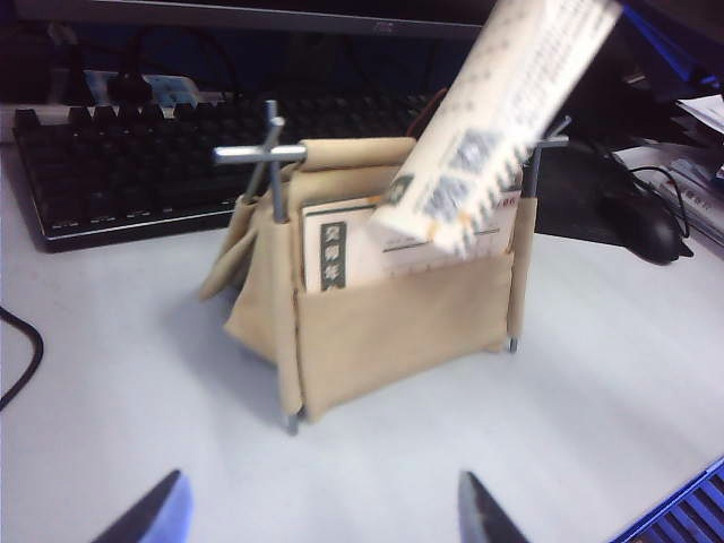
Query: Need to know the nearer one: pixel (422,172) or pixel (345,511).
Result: Pixel (422,172).
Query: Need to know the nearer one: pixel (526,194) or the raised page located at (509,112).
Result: The raised page located at (509,112).
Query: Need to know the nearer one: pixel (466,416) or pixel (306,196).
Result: Pixel (306,196).
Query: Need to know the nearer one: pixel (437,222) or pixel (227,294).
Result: Pixel (437,222).
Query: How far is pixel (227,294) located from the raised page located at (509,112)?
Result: Roughly 9 inches.
